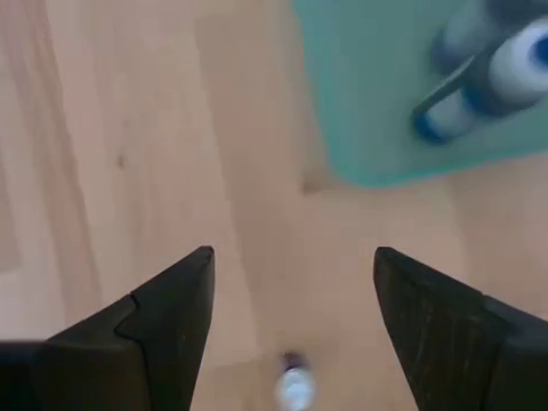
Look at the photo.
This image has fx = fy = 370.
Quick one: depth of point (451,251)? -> about 242 mm
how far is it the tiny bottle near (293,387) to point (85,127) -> about 207 mm
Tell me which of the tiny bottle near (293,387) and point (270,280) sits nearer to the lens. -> the tiny bottle near (293,387)
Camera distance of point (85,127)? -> about 241 mm
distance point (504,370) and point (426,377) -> about 26 mm
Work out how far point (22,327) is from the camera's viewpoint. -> about 237 mm
